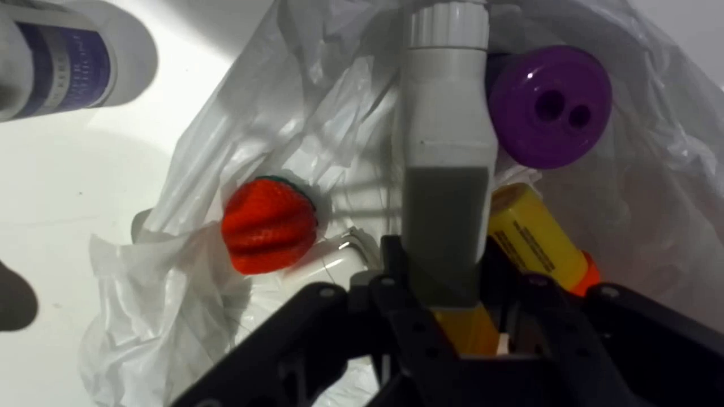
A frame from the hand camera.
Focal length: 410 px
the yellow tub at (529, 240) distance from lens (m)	0.181
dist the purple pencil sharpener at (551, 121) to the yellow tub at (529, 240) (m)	0.057
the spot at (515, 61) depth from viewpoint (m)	0.144
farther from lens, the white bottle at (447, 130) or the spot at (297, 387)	white bottle at (447, 130)
